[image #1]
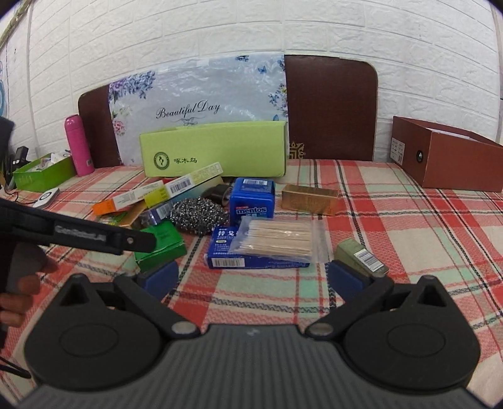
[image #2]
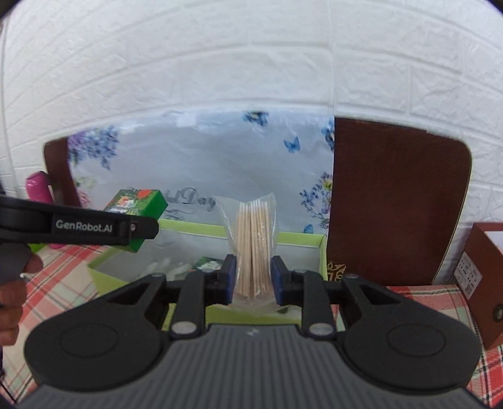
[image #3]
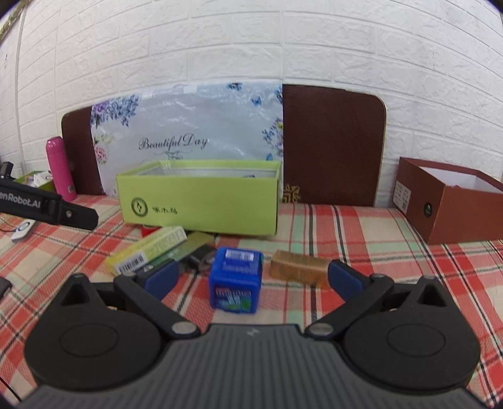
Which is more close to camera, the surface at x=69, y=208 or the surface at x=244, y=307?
the surface at x=69, y=208
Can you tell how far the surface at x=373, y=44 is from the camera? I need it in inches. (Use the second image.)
8.1 in
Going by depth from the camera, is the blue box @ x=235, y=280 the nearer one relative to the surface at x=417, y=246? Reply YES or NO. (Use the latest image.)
YES
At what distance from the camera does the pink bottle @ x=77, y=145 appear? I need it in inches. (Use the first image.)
21.5 in
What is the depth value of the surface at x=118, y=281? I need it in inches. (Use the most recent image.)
3.1 in
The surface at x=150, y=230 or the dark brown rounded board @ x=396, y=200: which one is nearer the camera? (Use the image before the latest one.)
the surface at x=150, y=230
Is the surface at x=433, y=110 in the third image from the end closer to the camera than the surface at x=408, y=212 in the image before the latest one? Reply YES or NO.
NO
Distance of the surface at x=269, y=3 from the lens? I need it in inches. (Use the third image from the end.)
15.3 in
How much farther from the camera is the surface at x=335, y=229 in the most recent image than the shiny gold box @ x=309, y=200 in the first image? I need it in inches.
2.3 in
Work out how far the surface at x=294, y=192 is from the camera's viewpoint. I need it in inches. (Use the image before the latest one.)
11.5 in
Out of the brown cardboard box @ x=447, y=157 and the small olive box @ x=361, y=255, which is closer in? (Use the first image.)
the small olive box
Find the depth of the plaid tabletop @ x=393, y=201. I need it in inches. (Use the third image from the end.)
13.0 in
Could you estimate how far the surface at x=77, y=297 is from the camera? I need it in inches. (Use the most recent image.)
2.7 in
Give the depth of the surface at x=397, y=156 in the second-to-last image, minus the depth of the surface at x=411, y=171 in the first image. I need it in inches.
-5.9 in
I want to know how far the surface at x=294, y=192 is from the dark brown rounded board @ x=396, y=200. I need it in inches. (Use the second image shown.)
5.4 in
